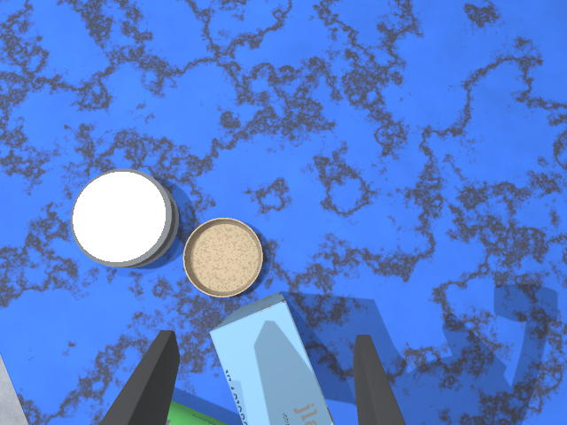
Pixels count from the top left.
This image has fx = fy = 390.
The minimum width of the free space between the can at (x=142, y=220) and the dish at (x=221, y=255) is 0.014 m.
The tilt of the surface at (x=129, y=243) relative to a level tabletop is 0 degrees.
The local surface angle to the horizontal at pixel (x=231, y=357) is 0 degrees.
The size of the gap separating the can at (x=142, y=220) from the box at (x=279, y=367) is 0.083 m.
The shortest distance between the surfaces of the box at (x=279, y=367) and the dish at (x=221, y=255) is 0.012 m.
